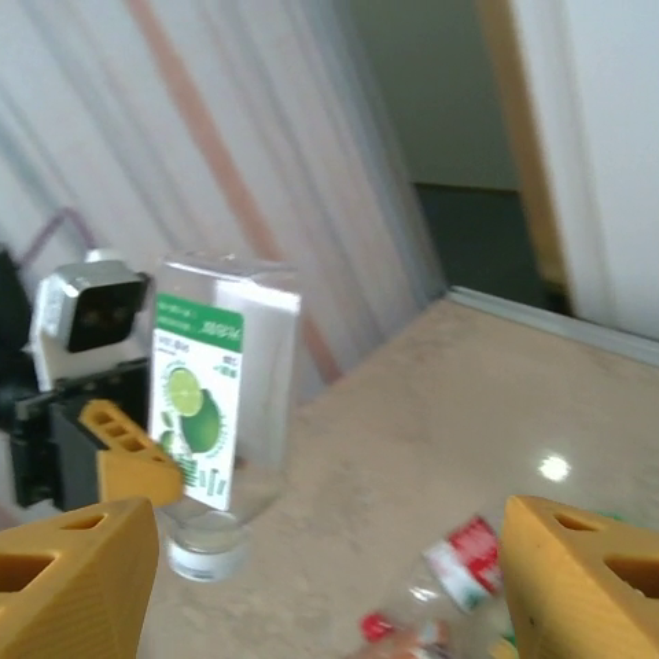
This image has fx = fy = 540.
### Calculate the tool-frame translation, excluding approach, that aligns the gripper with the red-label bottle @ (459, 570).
114 mm right, 331 mm down

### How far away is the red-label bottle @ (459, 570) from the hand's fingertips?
435 mm

